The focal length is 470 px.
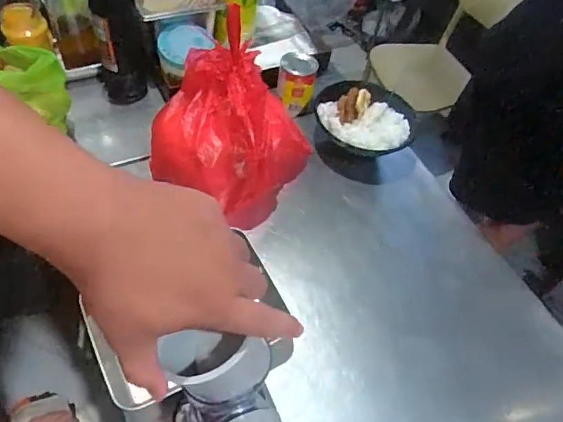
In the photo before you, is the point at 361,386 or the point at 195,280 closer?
the point at 195,280

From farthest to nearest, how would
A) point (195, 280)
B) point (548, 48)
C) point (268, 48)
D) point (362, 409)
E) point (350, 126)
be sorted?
point (548, 48)
point (268, 48)
point (350, 126)
point (362, 409)
point (195, 280)

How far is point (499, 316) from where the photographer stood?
0.719 meters

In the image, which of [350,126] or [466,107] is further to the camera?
[466,107]

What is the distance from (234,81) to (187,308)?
1.466 feet

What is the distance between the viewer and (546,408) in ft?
2.132

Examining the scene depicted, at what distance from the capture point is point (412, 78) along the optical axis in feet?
4.980

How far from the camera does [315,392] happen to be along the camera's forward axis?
0.658 meters

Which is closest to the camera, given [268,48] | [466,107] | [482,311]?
[482,311]

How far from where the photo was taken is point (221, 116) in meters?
0.705

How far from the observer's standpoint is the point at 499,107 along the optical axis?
4.846 ft

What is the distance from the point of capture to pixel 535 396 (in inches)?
25.85

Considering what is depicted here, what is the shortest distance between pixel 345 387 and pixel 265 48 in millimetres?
722

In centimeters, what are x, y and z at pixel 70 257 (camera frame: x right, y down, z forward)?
(-13.1, 2.9, 29.3)

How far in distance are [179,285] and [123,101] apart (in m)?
0.716

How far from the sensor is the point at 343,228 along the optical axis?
2.704 feet

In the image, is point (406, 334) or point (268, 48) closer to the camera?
point (406, 334)

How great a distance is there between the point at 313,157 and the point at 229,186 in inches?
9.51

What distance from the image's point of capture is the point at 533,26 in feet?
4.190

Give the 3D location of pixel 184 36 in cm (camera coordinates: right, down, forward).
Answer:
(-17.9, -32.2, 86.9)

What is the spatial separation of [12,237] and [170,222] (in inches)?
3.74

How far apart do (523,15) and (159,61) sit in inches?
39.17

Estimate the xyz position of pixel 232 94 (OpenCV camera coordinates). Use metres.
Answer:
(-0.071, -0.169, 0.686)
